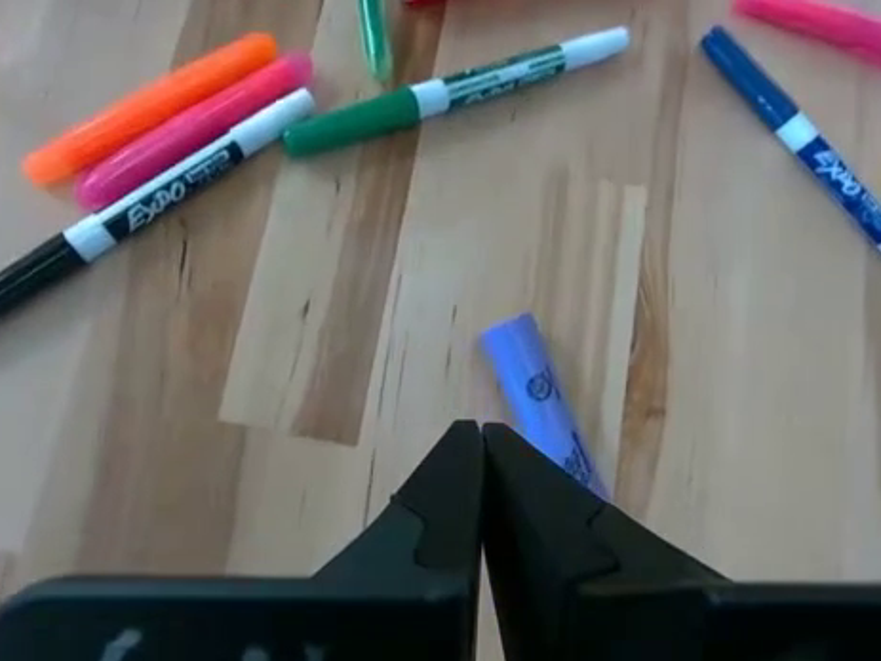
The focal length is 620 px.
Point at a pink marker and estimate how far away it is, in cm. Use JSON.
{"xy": [202, 124], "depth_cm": 20.0}
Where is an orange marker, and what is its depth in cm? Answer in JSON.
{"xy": [88, 143], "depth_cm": 19.2}
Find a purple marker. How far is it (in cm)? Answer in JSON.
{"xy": [514, 343], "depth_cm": 19.7}
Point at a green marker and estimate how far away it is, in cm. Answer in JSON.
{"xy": [366, 120], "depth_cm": 20.8}
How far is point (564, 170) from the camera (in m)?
0.227
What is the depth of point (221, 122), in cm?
20.2
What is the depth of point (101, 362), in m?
0.189
